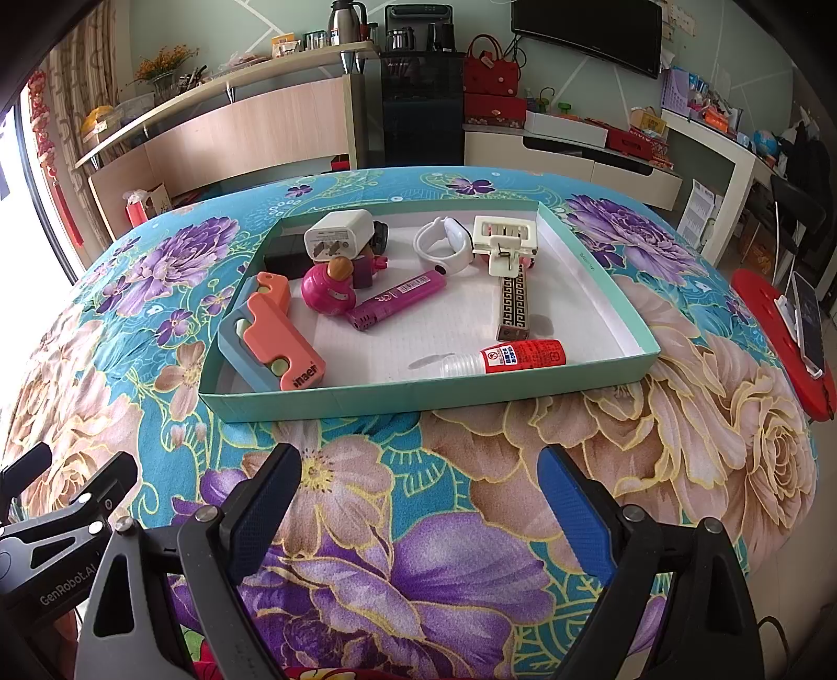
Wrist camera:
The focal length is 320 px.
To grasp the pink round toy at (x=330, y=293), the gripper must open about 3.7 centimeters.
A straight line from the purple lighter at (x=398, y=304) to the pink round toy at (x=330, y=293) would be 5.0 centimeters long.
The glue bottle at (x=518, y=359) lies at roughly 17.9 centimeters from the camera.
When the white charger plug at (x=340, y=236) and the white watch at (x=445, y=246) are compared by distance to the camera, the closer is the white charger plug.
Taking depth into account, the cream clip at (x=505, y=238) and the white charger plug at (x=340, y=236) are 11.8 centimeters apart.
